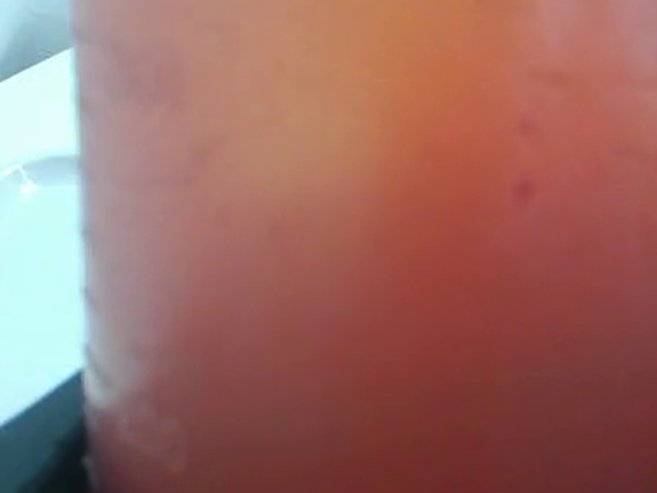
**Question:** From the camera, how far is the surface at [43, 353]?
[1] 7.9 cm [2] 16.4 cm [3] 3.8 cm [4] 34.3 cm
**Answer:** [4] 34.3 cm

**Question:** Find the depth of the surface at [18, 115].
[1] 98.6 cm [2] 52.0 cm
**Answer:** [2] 52.0 cm

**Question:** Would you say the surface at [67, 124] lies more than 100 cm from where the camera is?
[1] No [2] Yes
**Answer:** [1] No

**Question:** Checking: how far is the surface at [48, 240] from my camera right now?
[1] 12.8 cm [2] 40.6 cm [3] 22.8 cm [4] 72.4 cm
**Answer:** [2] 40.6 cm

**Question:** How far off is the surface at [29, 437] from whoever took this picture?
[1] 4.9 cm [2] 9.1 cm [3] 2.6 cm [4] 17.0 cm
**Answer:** [2] 9.1 cm

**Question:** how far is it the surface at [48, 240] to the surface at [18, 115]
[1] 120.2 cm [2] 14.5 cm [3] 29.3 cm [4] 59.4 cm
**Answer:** [2] 14.5 cm

